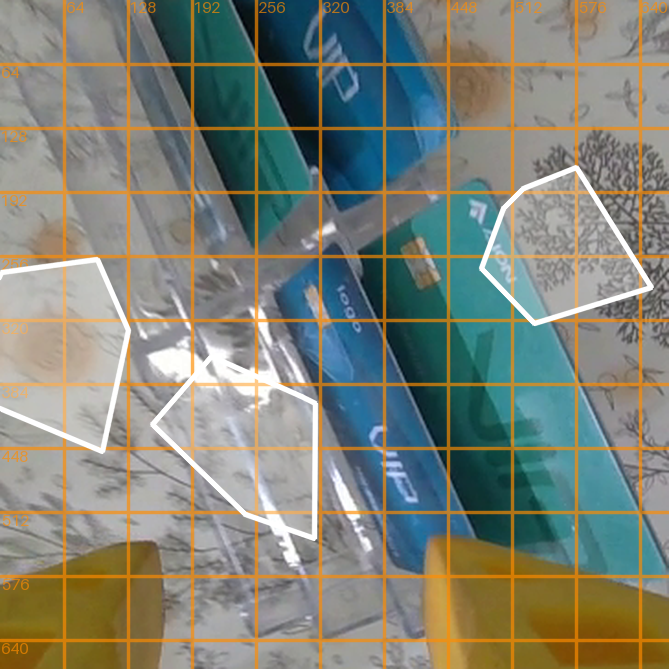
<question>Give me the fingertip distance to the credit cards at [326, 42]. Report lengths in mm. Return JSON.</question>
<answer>{"answer_mm": 118}</answer>
